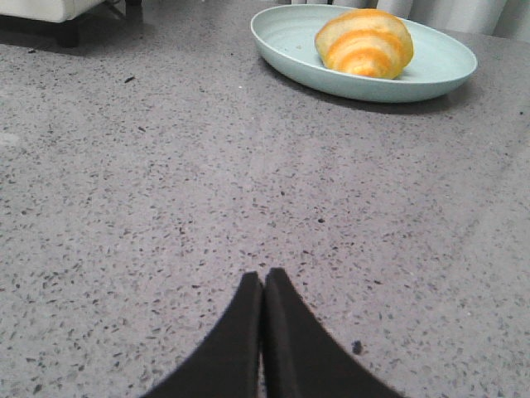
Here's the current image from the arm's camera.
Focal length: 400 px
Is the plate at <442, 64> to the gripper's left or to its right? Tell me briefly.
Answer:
Right, that's it.
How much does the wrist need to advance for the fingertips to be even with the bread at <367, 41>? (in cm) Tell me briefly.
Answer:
Roughly 24.1 centimeters.
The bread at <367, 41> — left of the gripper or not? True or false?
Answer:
false
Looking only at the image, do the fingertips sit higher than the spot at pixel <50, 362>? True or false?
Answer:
True.
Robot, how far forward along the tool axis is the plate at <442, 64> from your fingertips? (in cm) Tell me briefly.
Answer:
30.4 centimeters ahead.
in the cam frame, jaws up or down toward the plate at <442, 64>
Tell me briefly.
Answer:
Up, as the camera sees it.
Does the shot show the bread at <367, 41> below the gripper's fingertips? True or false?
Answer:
False.
